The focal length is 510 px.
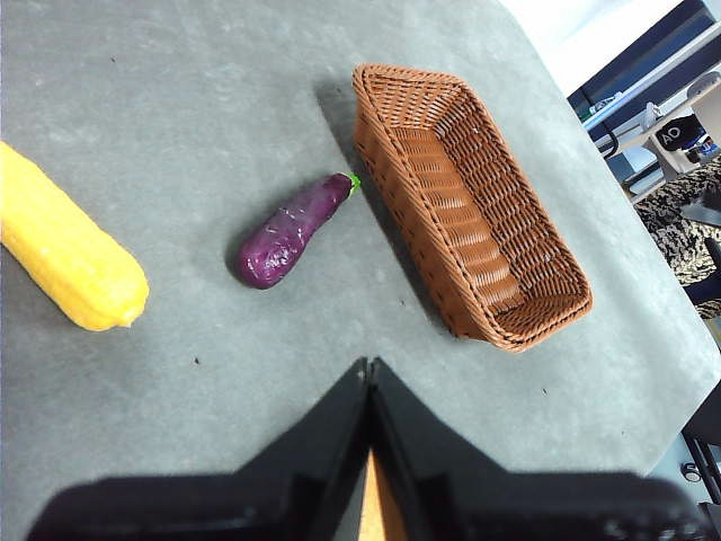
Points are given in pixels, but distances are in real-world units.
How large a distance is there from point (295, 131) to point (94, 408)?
0.289 metres

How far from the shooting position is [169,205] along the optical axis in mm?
351

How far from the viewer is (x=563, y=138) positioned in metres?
0.847

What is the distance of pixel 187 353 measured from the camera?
31.2 centimetres

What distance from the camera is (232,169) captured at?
1.310 ft

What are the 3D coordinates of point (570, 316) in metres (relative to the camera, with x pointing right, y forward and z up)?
(0.185, 0.472, -0.041)

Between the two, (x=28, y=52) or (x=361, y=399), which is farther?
(x=28, y=52)

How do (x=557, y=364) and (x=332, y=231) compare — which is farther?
(x=557, y=364)

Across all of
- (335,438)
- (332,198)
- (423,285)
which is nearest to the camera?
(335,438)

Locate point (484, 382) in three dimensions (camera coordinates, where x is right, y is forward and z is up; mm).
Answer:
(104, 459, -100)

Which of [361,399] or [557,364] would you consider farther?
[557,364]

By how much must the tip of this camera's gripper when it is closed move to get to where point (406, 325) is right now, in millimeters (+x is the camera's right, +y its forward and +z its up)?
(32, 301, -19)

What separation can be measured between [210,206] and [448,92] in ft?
1.034

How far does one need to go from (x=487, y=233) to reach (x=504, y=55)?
448mm

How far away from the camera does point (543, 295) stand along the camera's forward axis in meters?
0.532

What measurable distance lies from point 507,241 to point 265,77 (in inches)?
11.66

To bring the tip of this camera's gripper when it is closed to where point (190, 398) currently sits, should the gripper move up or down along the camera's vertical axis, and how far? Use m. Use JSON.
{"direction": "down", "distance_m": 0.048}

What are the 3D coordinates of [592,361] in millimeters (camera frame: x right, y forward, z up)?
(252, 581, -102)

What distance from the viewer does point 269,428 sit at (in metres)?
0.321

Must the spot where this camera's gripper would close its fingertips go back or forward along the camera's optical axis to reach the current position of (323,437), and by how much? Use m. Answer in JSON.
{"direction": "back", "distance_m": 0.043}

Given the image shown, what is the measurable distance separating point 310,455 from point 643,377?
0.660 metres

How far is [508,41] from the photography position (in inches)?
35.48

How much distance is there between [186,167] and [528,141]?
1.787 feet

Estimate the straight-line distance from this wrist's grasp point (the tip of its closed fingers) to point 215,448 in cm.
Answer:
20.0

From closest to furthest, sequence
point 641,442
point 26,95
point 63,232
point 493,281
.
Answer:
point 63,232 → point 26,95 → point 493,281 → point 641,442

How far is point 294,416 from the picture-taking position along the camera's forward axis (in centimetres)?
33.4

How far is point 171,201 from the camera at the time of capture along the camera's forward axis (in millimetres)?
354
